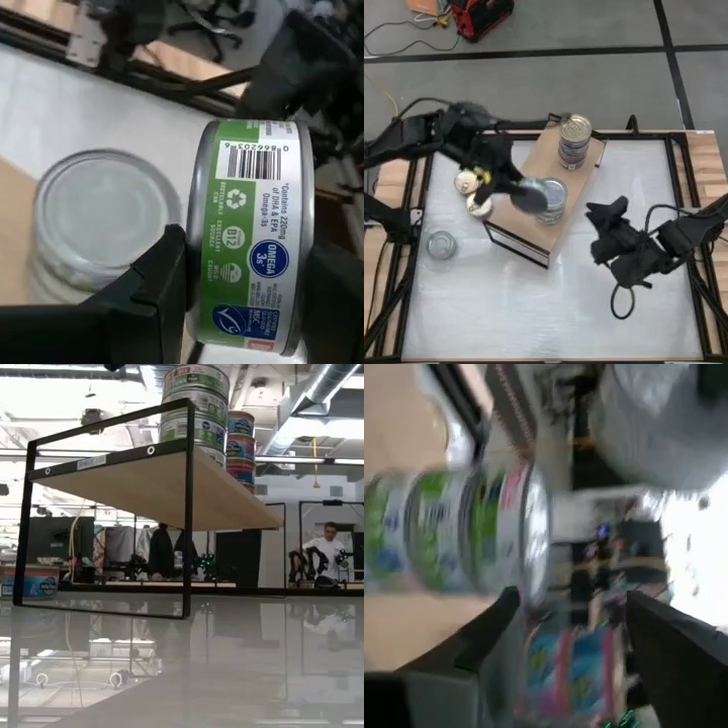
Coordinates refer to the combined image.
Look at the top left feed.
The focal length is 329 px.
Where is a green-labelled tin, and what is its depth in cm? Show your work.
Pixel: (258, 232)
Opposite edges: (186, 227), (312, 241)
Size in pixels = √((312 − 186)² + (241 − 227)²) = 127 px
Actual size ≈ 3.4 cm
Depth = focal length × actual size / size in pixels = 329 × 3.4 / 127 = 8.8 cm
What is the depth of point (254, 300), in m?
0.087
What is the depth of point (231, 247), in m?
0.086
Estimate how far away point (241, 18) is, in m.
2.685
